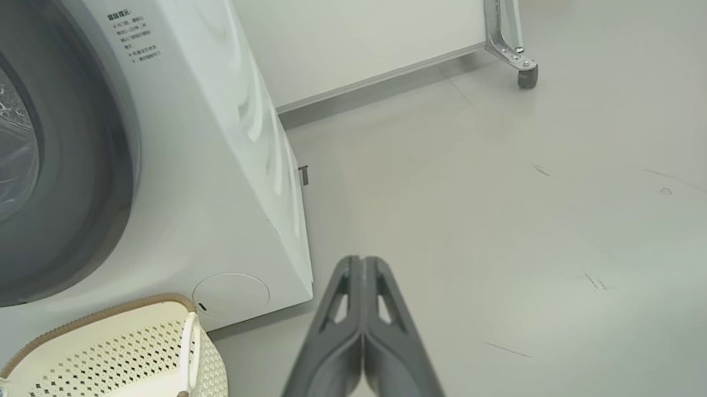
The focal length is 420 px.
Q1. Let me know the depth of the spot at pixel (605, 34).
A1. 108.6 centimetres

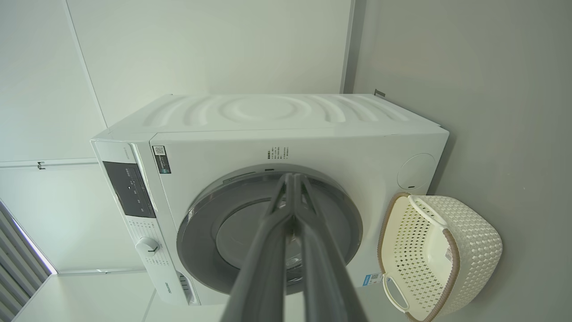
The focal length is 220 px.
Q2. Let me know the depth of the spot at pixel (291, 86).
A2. 95.9 centimetres

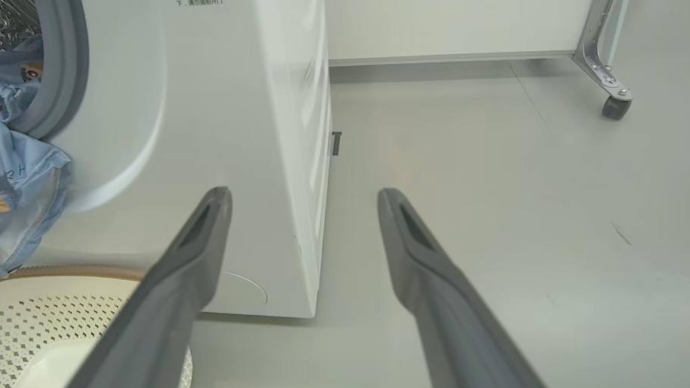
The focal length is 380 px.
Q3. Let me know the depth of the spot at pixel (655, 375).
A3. 45.4 centimetres

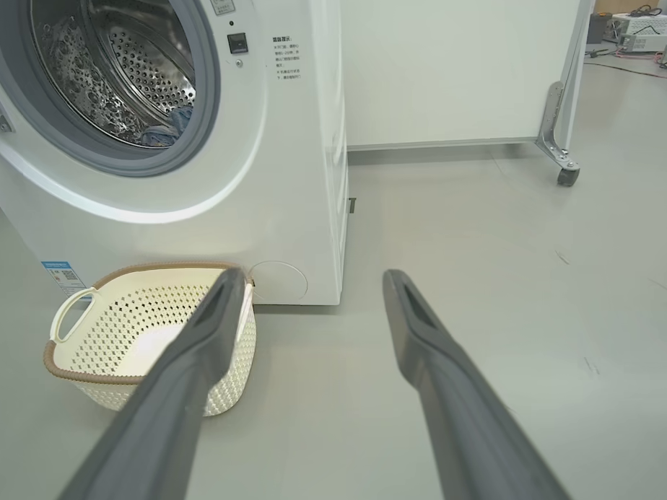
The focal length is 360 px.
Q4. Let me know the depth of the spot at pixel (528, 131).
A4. 101.5 centimetres

